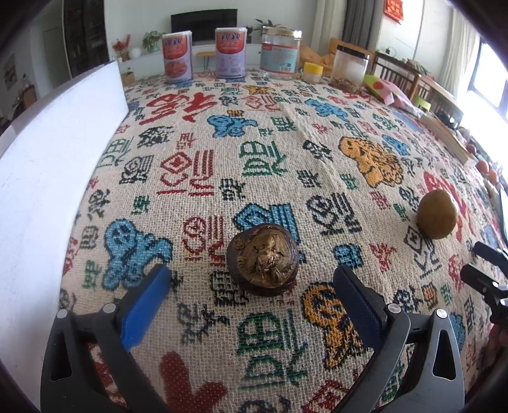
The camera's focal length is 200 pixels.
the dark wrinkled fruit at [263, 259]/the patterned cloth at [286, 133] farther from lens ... patterned cloth
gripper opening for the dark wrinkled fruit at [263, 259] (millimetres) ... 39
